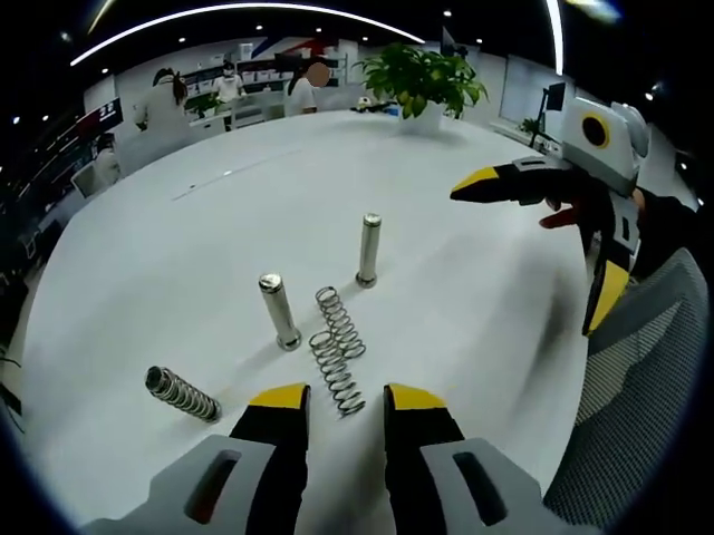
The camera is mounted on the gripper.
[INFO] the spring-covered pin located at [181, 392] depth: 0.08 m.
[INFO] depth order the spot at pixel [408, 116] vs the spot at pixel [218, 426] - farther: The spot at pixel [408, 116].
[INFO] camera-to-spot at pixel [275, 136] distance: 0.58 m.
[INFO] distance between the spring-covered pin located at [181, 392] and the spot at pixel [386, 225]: 0.23 m.
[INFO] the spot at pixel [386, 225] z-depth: 0.24 m.
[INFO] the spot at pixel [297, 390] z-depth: 0.10 m.
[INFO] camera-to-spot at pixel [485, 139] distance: 0.82 m.
